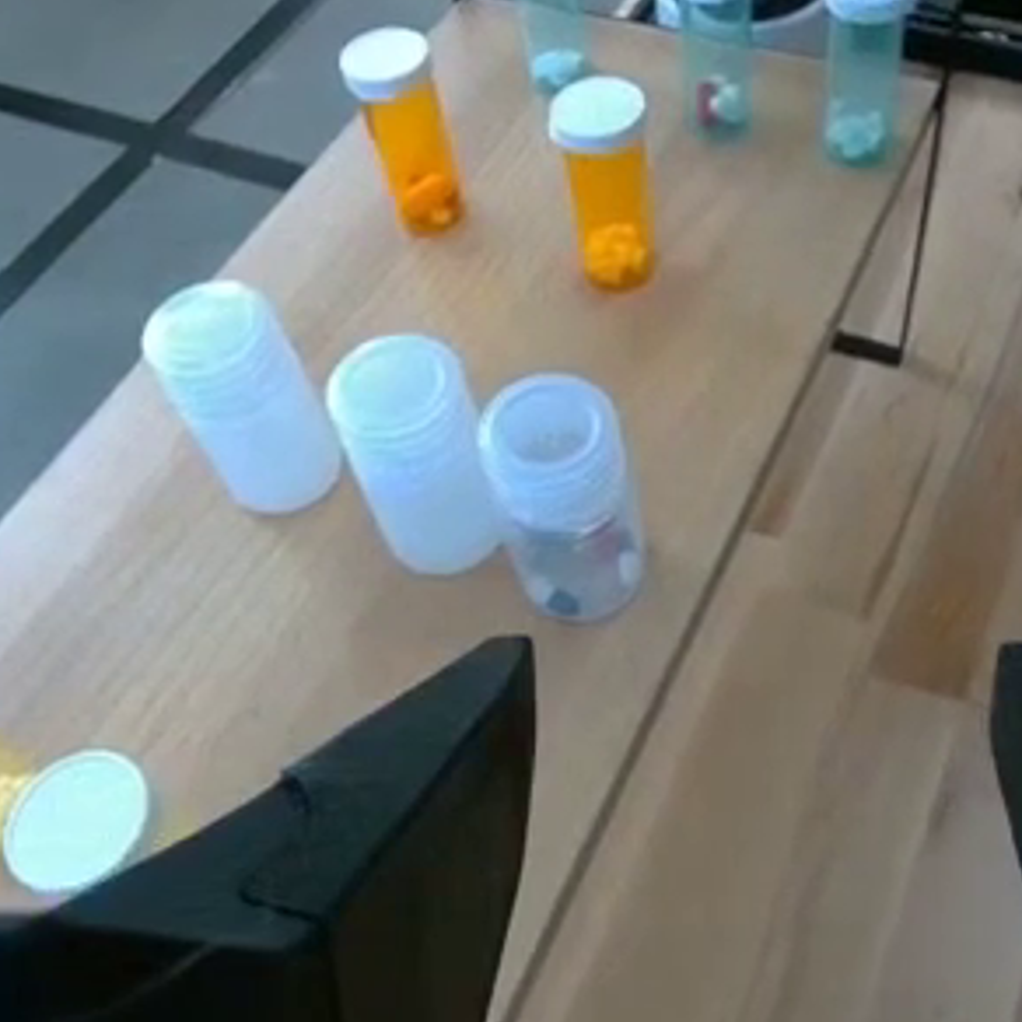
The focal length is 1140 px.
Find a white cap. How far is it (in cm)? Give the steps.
Pixel: (82, 820)
Edges: (6, 856), (150, 784)
Apparent size = √((150 − 6)² + (856 − 784)²) = 161 px
Physical size ≈ 2.7 cm
Depth = focal length × physical size ÷ apparent size = 1140 × 2.7 ÷ 161 = 19.1 cm
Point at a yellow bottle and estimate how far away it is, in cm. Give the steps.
Pixel: (383, 57)
Edges: (374, 33), (452, 224)
Apparent size = √((452 − 374)² + (224 − 33)²) = 206 px
Physical size ≈ 6.4 cm
Depth = focal length × physical size ÷ apparent size = 1140 × 6.4 ÷ 206 = 35.4 cm
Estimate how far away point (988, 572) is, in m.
0.459
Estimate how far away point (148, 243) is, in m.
1.883
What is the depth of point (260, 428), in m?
0.290
